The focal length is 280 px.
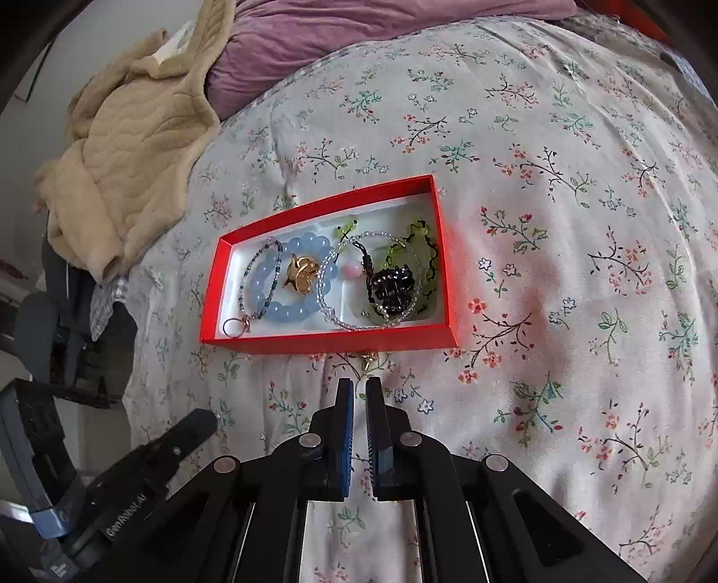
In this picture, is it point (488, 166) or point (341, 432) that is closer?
point (341, 432)

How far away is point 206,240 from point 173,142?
295 mm

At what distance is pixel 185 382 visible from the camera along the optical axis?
271mm

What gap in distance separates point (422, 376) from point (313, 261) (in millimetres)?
103

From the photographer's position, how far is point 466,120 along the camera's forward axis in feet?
0.665

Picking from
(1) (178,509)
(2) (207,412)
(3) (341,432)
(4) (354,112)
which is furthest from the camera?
(4) (354,112)

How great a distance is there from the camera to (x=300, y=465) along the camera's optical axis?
6.9 centimetres

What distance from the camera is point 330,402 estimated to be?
0.190 m

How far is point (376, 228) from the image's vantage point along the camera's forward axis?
0.171 metres

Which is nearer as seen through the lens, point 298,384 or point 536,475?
point 536,475

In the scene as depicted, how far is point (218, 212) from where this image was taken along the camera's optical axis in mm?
322

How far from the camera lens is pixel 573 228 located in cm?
14.5

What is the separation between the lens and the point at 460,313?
173mm

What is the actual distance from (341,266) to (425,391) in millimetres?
95

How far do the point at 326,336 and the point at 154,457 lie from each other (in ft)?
0.408

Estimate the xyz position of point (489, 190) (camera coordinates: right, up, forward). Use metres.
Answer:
(0.099, 0.095, 0.180)

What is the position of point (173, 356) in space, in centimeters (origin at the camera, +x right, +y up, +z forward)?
(-24.7, -5.4, 30.5)

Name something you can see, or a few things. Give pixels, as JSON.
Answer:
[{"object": "red box", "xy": [327, 343]}, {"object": "blue bead bracelet", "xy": [292, 311]}, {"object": "gold ring", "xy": [232, 326]}, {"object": "beige blanket", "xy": [134, 157]}, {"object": "clear bead strand", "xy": [332, 314]}]
